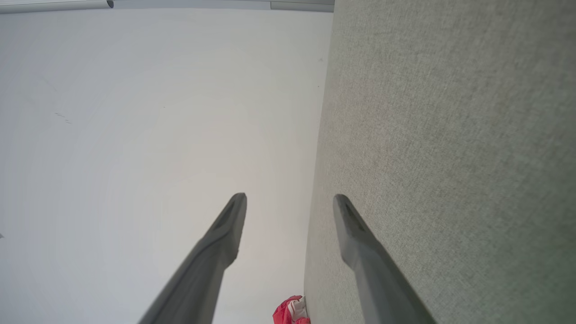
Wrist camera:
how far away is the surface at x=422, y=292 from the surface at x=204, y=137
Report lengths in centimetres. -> Roughly 58.1 centimetres.
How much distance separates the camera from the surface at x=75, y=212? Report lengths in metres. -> I'd say 0.631 metres.
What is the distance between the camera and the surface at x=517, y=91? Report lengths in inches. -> 3.5 inches.
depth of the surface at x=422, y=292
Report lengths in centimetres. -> The surface at x=422, y=292 sits about 14.9 centimetres away.
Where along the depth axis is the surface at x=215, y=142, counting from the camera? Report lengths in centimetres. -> 62.0 centimetres.
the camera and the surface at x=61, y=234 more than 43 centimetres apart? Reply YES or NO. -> YES
